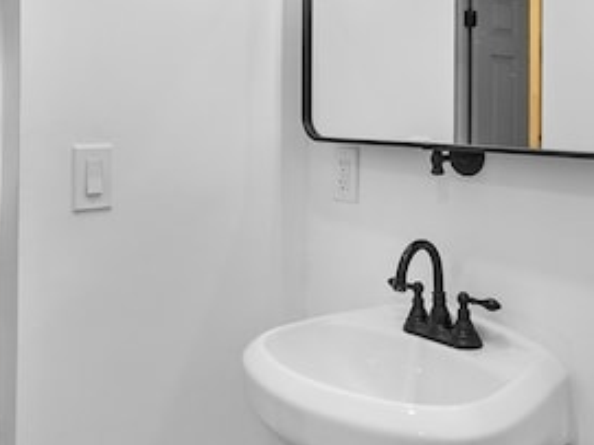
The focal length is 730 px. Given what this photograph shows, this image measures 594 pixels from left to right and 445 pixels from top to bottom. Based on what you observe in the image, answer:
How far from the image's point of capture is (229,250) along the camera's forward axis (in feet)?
5.20

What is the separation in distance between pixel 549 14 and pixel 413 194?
0.46 m

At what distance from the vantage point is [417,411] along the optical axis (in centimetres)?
98

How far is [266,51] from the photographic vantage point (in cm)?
160

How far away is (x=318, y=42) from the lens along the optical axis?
1.57 meters

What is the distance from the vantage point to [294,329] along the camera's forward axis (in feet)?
4.48

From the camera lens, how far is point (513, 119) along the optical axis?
122 cm

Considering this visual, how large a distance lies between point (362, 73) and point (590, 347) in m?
0.67

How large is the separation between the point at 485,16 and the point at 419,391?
2.18 feet

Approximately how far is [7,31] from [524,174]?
0.94m

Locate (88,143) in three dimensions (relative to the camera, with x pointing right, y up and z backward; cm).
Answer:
(-39, 15, -135)

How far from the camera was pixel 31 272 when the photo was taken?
4.26 ft

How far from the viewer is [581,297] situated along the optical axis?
47.4 inches

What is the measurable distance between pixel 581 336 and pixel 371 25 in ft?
2.33

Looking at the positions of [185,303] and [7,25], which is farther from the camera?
[185,303]

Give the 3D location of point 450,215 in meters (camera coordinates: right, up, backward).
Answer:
(0.29, 0.01, -1.41)

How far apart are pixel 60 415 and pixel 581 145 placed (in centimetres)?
102

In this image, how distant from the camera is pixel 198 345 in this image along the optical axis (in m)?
1.55

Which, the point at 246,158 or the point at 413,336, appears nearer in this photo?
the point at 413,336

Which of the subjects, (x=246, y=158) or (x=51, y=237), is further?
(x=246, y=158)

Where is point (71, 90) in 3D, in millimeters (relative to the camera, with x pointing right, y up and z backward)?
(-412, 241, -1311)
